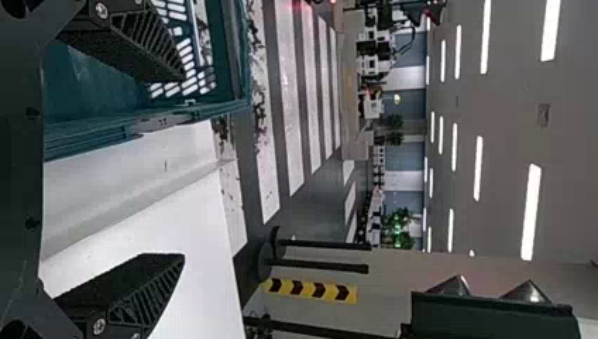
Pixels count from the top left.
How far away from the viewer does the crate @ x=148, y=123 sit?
The crate @ x=148, y=123 has a depth from the camera of 233 millimetres.
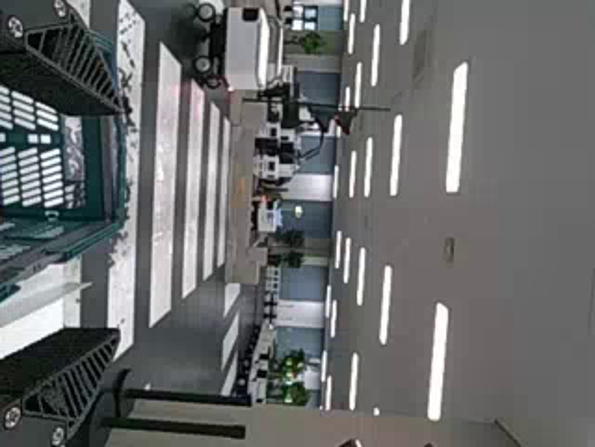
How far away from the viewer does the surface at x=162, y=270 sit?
The surface at x=162, y=270 has a depth from the camera of 3378 millimetres.
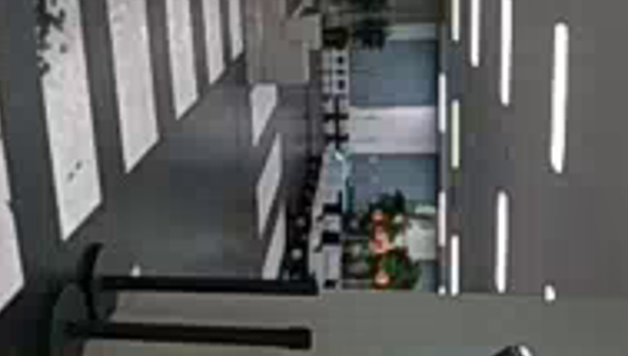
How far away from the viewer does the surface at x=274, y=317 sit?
The surface at x=274, y=317 has a depth from the camera of 3148 millimetres.
